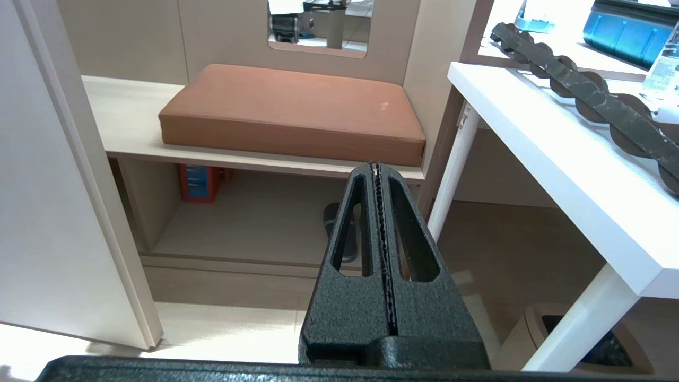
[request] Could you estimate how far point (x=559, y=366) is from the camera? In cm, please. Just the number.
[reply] 40.3
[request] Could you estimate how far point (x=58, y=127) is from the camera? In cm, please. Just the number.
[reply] 52.4
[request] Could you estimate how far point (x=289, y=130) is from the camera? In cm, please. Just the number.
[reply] 85.9
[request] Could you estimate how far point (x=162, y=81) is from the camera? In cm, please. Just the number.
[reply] 121.5
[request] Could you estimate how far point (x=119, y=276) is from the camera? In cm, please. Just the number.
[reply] 71.5
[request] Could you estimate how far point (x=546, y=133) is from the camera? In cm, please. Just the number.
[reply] 44.5
